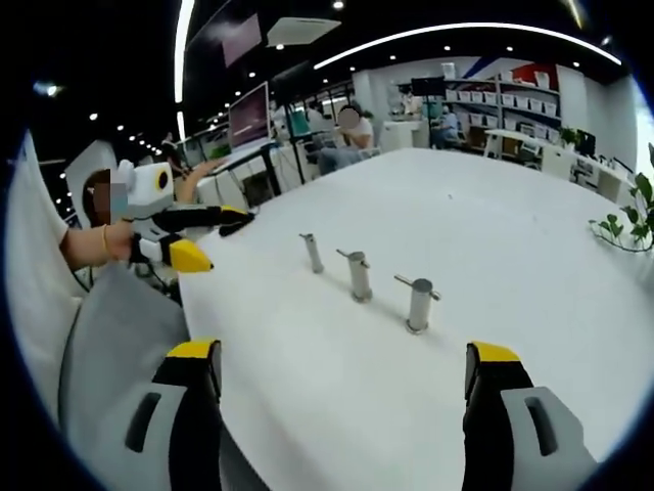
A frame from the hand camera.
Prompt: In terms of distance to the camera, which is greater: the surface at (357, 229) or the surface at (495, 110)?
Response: The surface at (495, 110)

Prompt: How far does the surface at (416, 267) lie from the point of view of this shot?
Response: Roughly 29.5cm

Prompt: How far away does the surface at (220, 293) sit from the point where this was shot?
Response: Roughly 32.5cm

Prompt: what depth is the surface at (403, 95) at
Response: Roughly 391.7cm

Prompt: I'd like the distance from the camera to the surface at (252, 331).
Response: Roughly 24.8cm

